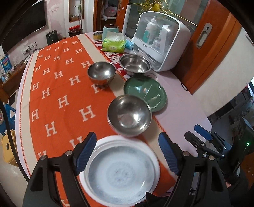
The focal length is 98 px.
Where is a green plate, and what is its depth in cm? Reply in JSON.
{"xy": [145, 94], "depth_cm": 37.7}
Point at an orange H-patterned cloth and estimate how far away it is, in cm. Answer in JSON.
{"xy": [60, 89], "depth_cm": 33.1}
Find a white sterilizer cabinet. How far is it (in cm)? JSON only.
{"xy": [160, 41], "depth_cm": 34.0}
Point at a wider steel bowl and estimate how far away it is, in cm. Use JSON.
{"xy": [135, 63], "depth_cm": 44.8}
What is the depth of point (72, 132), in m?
0.266
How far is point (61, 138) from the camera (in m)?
0.249
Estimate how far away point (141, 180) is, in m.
0.221
